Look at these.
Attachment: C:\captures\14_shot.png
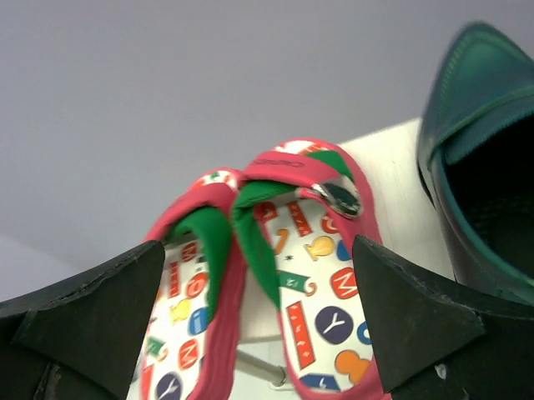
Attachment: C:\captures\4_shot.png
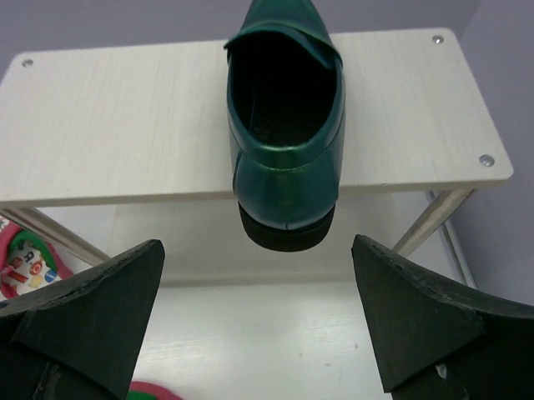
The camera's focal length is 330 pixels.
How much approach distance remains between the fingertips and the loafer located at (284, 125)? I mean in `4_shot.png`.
14.2cm
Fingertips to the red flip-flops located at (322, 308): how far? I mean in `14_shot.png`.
9.9cm
